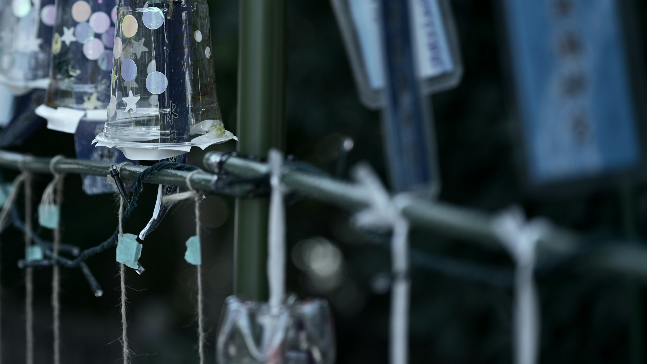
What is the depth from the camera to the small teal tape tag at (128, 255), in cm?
157.3
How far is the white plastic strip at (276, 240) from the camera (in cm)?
151.1
